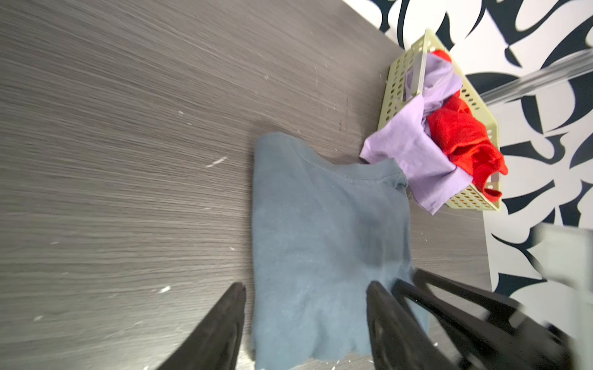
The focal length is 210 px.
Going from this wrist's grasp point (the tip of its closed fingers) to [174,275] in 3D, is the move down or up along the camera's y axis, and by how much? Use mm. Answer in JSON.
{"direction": "down", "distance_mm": 31}

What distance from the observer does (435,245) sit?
0.41m

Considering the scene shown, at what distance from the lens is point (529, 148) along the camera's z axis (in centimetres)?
54.5

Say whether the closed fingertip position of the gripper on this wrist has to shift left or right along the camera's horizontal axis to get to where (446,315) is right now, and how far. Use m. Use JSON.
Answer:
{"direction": "right", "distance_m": 0.099}

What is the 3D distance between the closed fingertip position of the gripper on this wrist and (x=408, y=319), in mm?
44

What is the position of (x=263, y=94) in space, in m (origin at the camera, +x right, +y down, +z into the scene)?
(-0.050, -0.099, 0.263)

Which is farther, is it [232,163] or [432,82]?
[432,82]

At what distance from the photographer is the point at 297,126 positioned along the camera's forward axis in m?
0.28

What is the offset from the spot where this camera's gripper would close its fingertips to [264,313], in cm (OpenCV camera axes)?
(-3.7, 7.4, 10.8)

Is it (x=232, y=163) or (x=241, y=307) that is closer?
(x=241, y=307)

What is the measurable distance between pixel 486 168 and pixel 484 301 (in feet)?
0.77

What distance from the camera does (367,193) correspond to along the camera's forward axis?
302mm

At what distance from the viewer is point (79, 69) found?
0.571ft

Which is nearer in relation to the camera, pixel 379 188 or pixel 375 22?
pixel 379 188

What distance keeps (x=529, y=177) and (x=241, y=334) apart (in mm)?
761

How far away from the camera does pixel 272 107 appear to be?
0.876 feet

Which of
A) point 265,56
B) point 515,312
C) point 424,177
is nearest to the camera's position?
point 515,312

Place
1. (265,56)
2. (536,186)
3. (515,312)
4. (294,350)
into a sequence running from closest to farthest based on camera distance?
1. (515,312)
2. (294,350)
3. (265,56)
4. (536,186)

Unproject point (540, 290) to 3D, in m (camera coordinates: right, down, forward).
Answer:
(0.563, 0.252, 0.492)

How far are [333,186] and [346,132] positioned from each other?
102 mm

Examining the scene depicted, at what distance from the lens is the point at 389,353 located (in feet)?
0.24

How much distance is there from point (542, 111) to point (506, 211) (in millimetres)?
259

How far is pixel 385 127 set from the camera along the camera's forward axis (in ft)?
0.99

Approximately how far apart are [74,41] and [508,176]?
0.86 metres

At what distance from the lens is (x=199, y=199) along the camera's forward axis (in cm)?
20.5

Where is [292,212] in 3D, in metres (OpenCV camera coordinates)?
(-0.011, 0.037, 0.234)

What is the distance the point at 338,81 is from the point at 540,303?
2.220 ft
